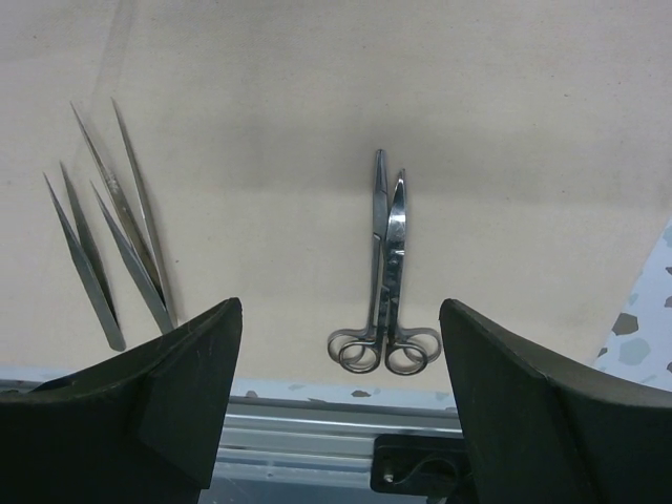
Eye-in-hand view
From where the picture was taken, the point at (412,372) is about 26 cm away.
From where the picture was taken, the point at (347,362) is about 26 cm away.
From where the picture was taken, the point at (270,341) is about 26 cm away.
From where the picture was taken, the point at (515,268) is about 22 cm away.
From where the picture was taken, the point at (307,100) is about 18 cm away.
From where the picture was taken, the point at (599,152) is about 18 cm away.
